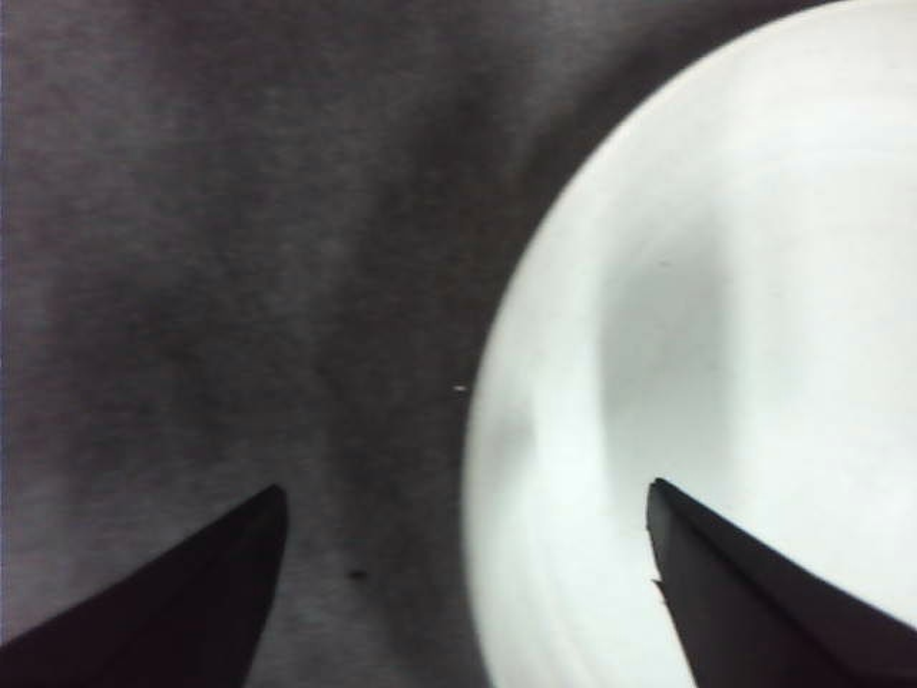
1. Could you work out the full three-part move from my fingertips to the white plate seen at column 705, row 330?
right by 5.6 cm, up by 1.9 cm, forward by 4.3 cm
